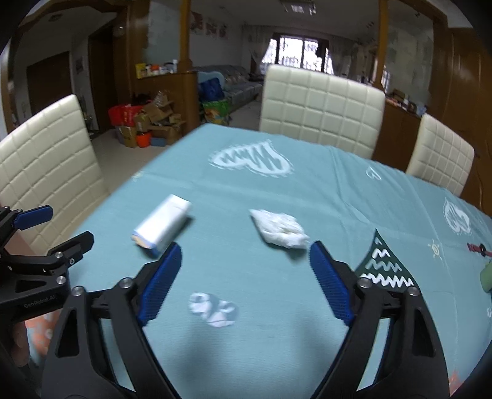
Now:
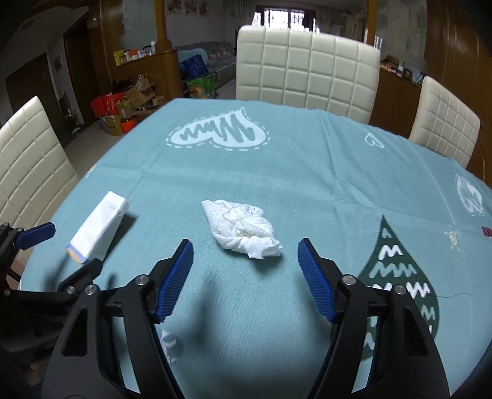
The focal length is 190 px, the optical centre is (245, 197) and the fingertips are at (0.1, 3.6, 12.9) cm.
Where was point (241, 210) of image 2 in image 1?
[279, 217]
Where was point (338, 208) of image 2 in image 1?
[343, 222]
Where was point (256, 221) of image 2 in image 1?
[291, 223]
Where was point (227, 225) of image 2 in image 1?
[272, 225]
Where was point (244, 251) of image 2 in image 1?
[284, 243]
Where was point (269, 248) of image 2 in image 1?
[301, 239]
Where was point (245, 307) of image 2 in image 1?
[282, 282]
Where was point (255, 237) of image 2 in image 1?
[292, 233]
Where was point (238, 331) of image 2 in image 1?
[278, 299]
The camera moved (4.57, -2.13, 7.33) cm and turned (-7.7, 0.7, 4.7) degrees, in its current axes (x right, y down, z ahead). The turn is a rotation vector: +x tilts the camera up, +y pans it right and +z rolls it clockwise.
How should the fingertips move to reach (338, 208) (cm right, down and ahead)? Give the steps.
In image 1: (343, 222)
Lens distortion: too large to triangulate
Estimated depth ≈ 19.0 cm
Right of the camera ≈ 10.1 cm
Down from the camera ≈ 1.2 cm
From the fingertips = (right, down, depth) - fingertips = (10.1, 1.2, 19.0) - (0.1, 3.6, 12.9) = (10.0, -2.4, 6.1) cm
Between the fingers? no
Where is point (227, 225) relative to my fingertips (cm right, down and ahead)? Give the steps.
In image 1: (272, 225)
Lens distortion: small
Corrected for the turn = (272, 225) rotated by (7.7, -0.7, -4.7) degrees = (271, 197)
Shift in x = 271 - 227 = 44 px
Pixels from centre = 271 - 245 = 26 px
Depth = (focal length · move right - pixels from centre · move ahead) / shift = (190 · 4.57 - 26 · 7.33) / 44 = (868.3 - 190.58) / 44 = 677.72 / 44 = 15.4 cm
Right of the camera = (x - centre x) · depth / focal length = (227 - 245) · 15.4 / 190 = -1.5 cm
Down from the camera = (y - centre y) · depth / focal length = (225 - 197) · 15.4 / 190 = 2.3 cm
From the fingertips = (right, down, depth) - fingertips = (-1.5, 2.3, 15.4) - (0.1, 3.6, 12.9) = (-1.6, -1.3, 2.5) cm
Between the fingers? no
